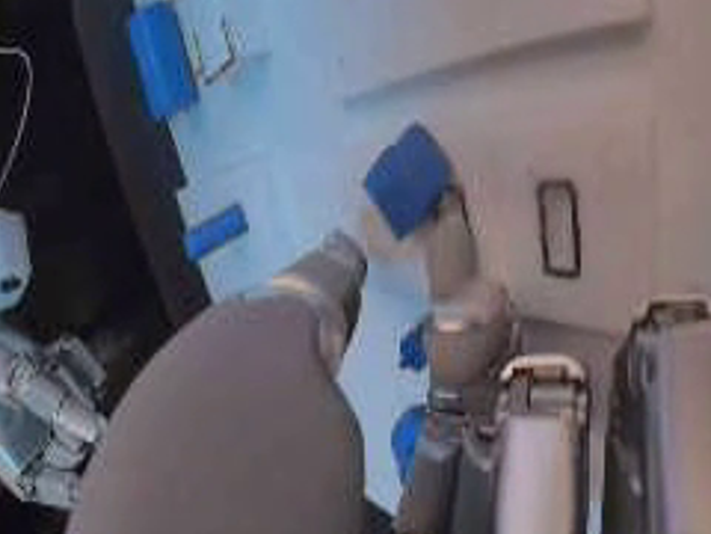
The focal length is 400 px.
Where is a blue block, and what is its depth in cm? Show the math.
Position in the image: (158, 40)
Edges: (146, 6), (176, 112)
Size in pixels = √((176 − 146)² + (112 − 6)²) = 110 px
True size ≈ 5.8 cm
Depth = focal length × true size ÷ size in pixels = 400 × 5.8 ÷ 110 = 21.1 cm
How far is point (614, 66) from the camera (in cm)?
7.7
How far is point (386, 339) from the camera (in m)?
0.193
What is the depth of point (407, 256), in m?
0.155
